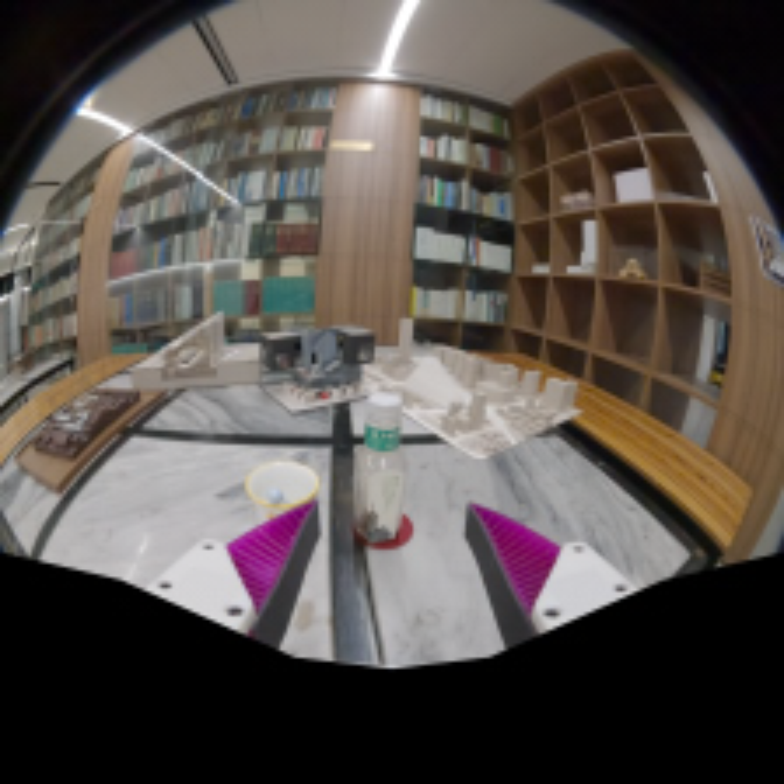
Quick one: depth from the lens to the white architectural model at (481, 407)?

76.2 cm

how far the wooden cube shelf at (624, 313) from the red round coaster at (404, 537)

219.4 cm

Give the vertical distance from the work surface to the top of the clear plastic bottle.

21.2 cm

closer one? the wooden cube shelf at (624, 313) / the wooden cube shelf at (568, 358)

the wooden cube shelf at (624, 313)

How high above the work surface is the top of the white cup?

10.9 cm

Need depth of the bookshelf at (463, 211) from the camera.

226.7 cm

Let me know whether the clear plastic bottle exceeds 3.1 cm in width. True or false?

true

